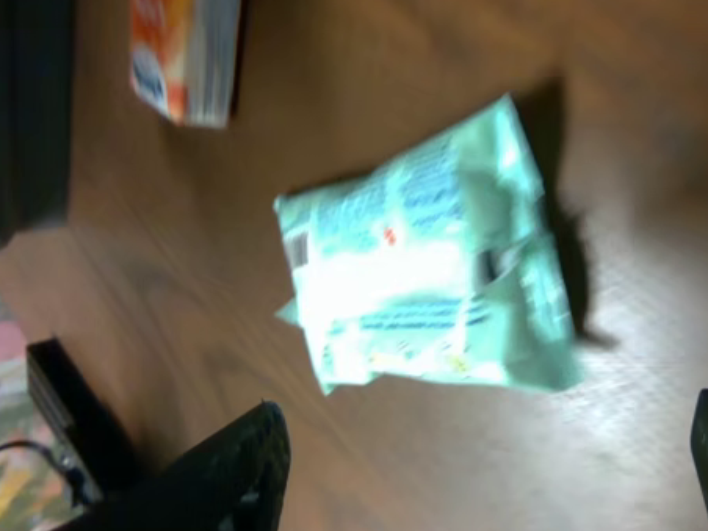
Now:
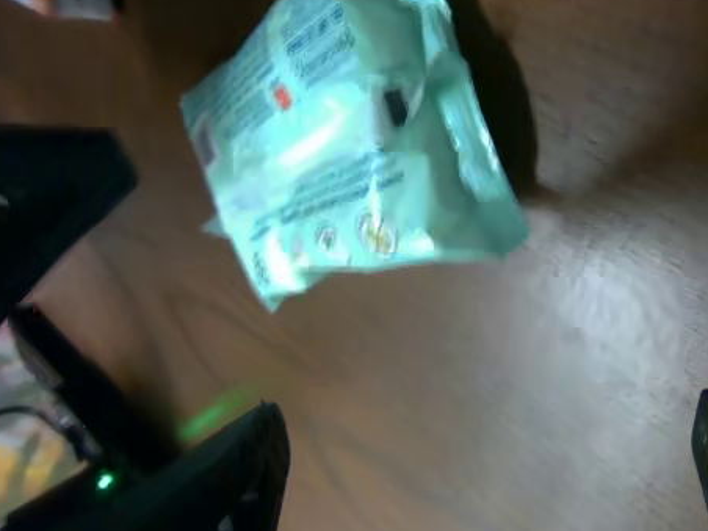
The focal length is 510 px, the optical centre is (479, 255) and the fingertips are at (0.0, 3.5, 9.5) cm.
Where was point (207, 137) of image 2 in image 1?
[304, 245]
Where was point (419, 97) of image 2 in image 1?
[509, 259]
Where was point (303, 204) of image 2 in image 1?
[387, 319]
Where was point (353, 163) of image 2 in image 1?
[444, 301]
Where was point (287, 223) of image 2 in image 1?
[367, 330]
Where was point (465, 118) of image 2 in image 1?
[542, 279]
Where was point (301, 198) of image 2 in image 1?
[386, 314]
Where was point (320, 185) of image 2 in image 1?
[407, 309]
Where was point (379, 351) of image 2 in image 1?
[420, 444]
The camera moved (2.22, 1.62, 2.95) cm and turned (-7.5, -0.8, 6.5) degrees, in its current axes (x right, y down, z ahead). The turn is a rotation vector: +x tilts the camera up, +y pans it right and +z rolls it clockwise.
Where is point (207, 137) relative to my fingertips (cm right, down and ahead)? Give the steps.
In image 1: (304, 245)
Lens distortion: small
Corrected for the turn = (304, 245) rotated by (7.5, 0.8, -6.5) degrees = (307, 198)
Parallax in x = 307 − 207 = 100 px
Pixels from centre = 307 − 479 = -172 px
Depth = (focal length × move right − pixels from centre × move ahead) ÷ parallax = (510 × 2.22 − (-172) × 2.95) ÷ 100 = (1132.2 − (-507.4)) ÷ 100 = 1639.6 ÷ 100 = 16.4 cm
Right of the camera = (x − centre x) × depth ÷ focal length = (207 − 479) × 16.4 ÷ 510 = -8.7 cm
Down from the camera = (y − centre y) × depth ÷ focal length = (137 − 255) × 16.4 ÷ 510 = -3.8 cm
From the fingertips = (right, down, depth) − fingertips = (-8.7, -3.8, 16.4) − (0.0, 3.5, 9.5) = (-8.7, -7.3, 6.9) cm
Would the fingertips close on that exact spot? no
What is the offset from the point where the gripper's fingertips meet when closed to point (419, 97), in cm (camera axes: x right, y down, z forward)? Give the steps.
In image 1: (509, 259)
Lens distortion: small
Corrected for the turn = (509, 259) rotated by (7.5, 0.8, -6.5) degrees = (513, 188)
Parallax in x = 513 − 419 = 94 px
Pixels from centre = 513 − 479 = 34 px
Depth = (focal length × move right − pixels from centre × move ahead) ÷ parallax = (510 × 2.22 − 34 × 2.95) ÷ 94 = (1132.2 − 100.3) ÷ 94 = 1031.9 ÷ 94 = 11.0 cm
Right of the camera = (x − centre x) × depth ÷ focal length = (419 − 479) × 11.0 ÷ 510 = -1.3 cm
Down from the camera = (y − centre y) × depth ÷ focal length = (97 − 255) × 11.0 ÷ 510 = -3.4 cm
From the fingertips = (right, down, depth) − fingertips = (-1.3, -3.4, 11.0) − (0.0, 3.5, 9.5) = (-1.3, -6.9, 1.5) cm
Would the fingertips close on that exact spot? no
